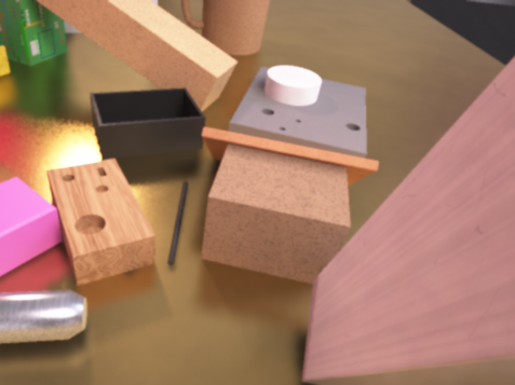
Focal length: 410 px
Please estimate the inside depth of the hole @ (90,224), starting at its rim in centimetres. 1
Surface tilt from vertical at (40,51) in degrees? 0
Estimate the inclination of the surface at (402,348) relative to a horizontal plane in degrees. 90
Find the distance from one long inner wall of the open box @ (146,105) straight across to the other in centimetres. 5
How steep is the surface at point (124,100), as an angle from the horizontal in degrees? 90
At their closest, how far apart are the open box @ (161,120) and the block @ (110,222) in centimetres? 3
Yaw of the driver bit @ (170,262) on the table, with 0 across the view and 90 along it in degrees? 88
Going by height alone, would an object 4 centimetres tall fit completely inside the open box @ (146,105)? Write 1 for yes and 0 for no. 0
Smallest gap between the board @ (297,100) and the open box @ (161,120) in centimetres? 3
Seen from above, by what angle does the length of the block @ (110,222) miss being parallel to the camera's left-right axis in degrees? 59
